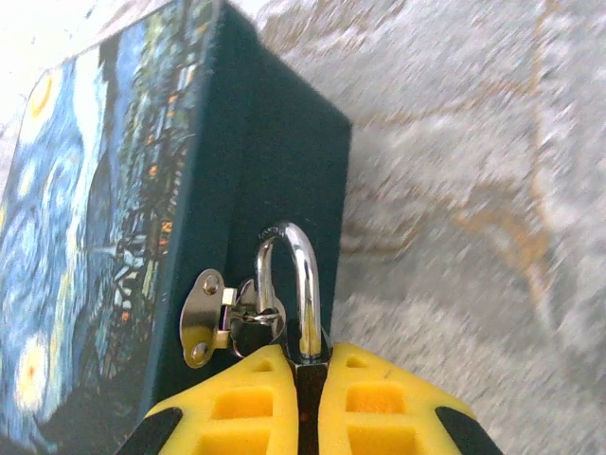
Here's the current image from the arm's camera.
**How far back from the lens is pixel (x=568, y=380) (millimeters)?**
96 millimeters.

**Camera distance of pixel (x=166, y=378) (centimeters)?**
7.8 centimeters.

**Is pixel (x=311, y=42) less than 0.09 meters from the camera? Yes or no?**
No.

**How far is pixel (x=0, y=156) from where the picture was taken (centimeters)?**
42.9 centimeters.

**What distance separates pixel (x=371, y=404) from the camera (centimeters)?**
7.2 centimeters.

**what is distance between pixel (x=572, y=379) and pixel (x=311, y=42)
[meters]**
0.164 meters.

